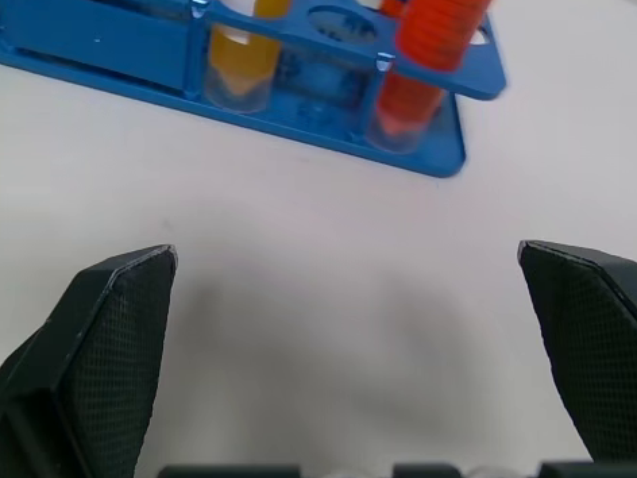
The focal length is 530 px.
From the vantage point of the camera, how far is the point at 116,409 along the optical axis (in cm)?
7.1

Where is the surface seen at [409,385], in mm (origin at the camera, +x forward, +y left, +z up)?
(156, -27, -43)

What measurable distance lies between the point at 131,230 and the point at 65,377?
0.361ft

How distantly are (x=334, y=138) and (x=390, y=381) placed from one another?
105mm

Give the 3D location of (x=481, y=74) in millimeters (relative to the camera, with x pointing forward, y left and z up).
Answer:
(215, -64, 65)

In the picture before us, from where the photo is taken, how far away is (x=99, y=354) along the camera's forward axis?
2.65 inches

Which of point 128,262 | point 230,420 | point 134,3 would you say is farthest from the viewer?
point 134,3

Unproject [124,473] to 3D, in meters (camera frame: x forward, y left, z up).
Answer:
(0.073, 0.027, -0.033)

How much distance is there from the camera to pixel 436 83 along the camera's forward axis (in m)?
0.208

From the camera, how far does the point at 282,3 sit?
194 millimetres

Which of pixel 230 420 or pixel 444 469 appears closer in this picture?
pixel 444 469

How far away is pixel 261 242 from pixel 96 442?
11.5 cm

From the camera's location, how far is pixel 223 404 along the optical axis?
13.7 cm

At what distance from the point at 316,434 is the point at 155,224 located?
8.1 centimetres

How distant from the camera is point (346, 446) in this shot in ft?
0.458

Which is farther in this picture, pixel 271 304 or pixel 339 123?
pixel 339 123

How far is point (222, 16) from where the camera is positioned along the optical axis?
0.617 ft

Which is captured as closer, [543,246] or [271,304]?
[543,246]

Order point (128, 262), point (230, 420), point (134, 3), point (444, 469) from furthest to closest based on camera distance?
1. point (134, 3)
2. point (230, 420)
3. point (128, 262)
4. point (444, 469)

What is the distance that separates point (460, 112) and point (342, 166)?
0.085 m

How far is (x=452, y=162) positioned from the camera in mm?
236

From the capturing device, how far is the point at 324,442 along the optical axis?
0.139 m

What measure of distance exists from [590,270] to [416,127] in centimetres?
15.4
